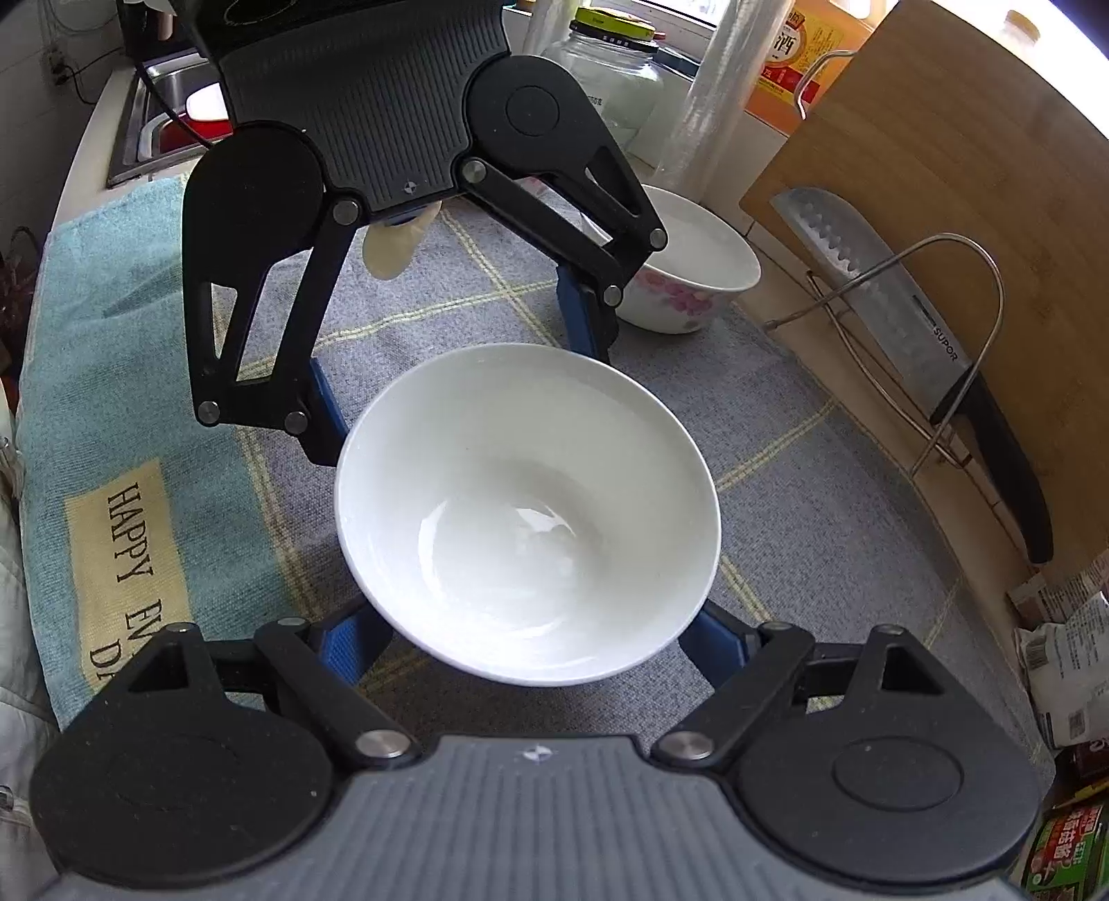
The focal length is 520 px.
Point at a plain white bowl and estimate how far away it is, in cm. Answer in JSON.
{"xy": [529, 514], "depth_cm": 15.8}
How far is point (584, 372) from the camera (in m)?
0.158
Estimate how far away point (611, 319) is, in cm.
17.0
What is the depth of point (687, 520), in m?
0.136
